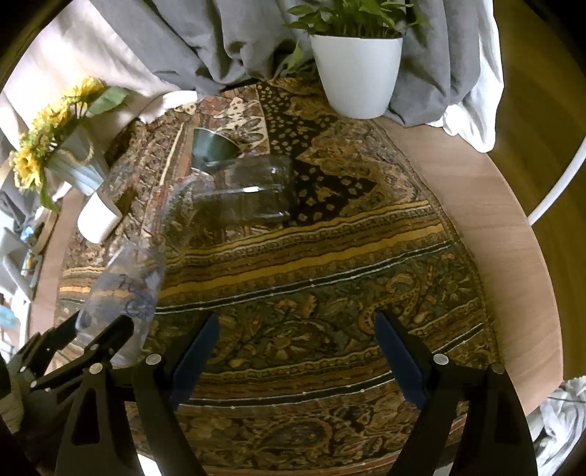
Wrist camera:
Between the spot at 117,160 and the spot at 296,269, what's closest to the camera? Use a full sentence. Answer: Of the two, the spot at 117,160 and the spot at 296,269, the one nearest the camera is the spot at 296,269.
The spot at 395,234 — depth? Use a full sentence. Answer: The spot at 395,234 lies at roughly 21.6 centimetres from the camera.
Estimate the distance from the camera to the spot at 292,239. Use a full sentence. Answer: Seen from the camera, the spot at 292,239 lies at a depth of 23.0 centimetres.
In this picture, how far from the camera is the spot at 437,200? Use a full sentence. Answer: Relative to the camera, the spot at 437,200 sits at a depth of 22.8 centimetres.
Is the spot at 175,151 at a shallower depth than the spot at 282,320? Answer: No.
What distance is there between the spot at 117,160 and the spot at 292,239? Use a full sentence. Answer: distance from the spot at 117,160 to the spot at 292,239 is roughly 52.6 centimetres
